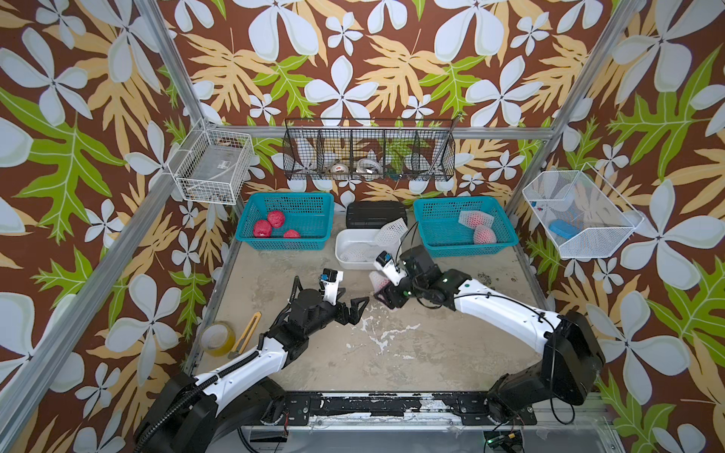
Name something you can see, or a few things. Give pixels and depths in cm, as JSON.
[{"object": "white item in wire basket", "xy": [366, 165], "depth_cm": 101.2}, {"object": "yellow tape roll", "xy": [218, 338], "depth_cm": 87.9}, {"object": "white wire basket", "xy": [583, 215], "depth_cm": 83.6}, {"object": "tape roll in wire basket", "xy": [338, 167], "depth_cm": 97.9}, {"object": "netted apple", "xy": [474, 219], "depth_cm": 113.3}, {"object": "blue object in basket", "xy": [559, 227], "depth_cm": 80.7}]
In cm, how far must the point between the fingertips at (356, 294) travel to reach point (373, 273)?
8.1
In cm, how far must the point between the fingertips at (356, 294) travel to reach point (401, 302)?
14.4
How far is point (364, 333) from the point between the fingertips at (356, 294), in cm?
16.8
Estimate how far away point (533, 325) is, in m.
0.467
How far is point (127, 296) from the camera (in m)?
0.643
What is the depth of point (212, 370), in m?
0.828
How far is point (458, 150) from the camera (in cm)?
102.1
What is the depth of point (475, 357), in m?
0.849
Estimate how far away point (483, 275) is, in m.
1.036
